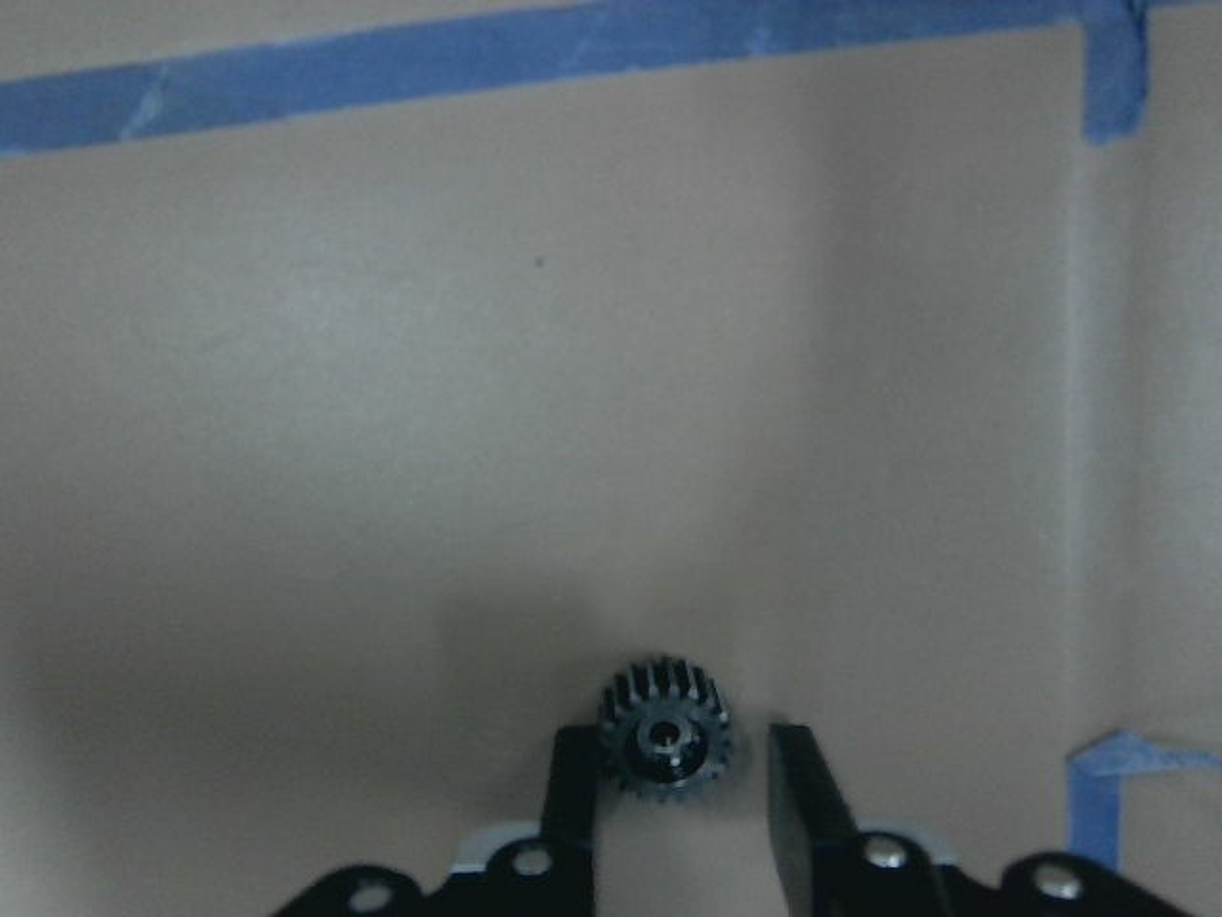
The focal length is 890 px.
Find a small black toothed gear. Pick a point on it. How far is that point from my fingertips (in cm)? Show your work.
Where the fingertips would meet: pixel (684, 779), depth ≈ 16.0 cm
Small black toothed gear: pixel (663, 721), depth ≈ 14.8 cm
Ahead = object depth − fingertip depth = 14.8 − 16.0 = -1.2 cm
Right of the fingertips ≈ -0.5 cm
Down from the fingertips ≈ -1.4 cm
Straight-line distance = √(ahead² + right² + down²) = √((-1.2)² + (-0.5)² + (-1.4)²) = 1.9 cm
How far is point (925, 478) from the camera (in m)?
0.14
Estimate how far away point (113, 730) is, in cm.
15.0
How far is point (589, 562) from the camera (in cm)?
14.6
